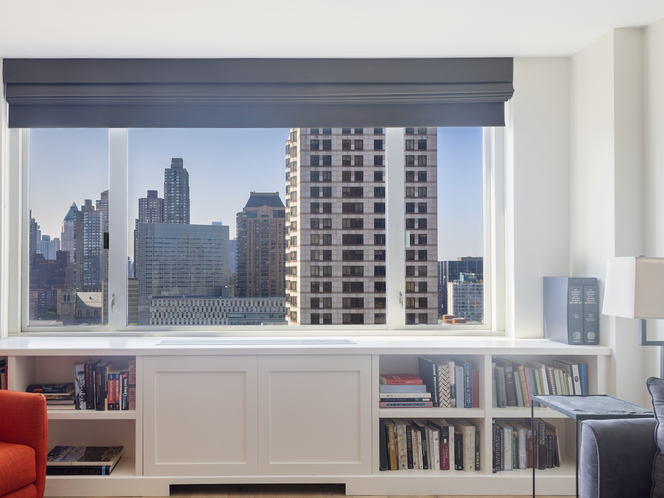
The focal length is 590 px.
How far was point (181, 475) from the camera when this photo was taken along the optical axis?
3090 millimetres

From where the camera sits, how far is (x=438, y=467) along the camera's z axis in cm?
335

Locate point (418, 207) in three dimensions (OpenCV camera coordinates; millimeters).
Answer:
(535, -271, 3942)

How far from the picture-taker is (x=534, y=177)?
12.5 feet

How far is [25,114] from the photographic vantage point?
3417 millimetres

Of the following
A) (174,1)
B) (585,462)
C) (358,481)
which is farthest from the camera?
(358,481)

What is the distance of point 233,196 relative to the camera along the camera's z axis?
3819 mm

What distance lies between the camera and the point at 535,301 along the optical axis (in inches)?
150

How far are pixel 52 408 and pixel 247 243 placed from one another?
1545 millimetres

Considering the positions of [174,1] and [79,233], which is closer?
[174,1]

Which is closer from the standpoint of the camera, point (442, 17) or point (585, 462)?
point (585, 462)

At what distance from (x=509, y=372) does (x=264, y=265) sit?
159cm

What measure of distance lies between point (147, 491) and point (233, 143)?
2170 mm

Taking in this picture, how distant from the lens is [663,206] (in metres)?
3.25

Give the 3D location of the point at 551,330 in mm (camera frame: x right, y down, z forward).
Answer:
(1261, 479, 3673)

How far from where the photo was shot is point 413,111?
12.3ft

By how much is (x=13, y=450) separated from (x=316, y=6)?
246cm

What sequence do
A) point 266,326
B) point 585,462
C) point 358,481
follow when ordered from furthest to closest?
point 266,326, point 358,481, point 585,462

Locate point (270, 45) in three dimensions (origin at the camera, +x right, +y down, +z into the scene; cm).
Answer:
(-36, -116, 333)

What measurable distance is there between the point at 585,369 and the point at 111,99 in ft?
10.4

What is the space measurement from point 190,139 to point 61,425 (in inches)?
77.3

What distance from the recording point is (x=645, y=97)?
340 centimetres

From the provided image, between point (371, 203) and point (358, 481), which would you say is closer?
point (358, 481)
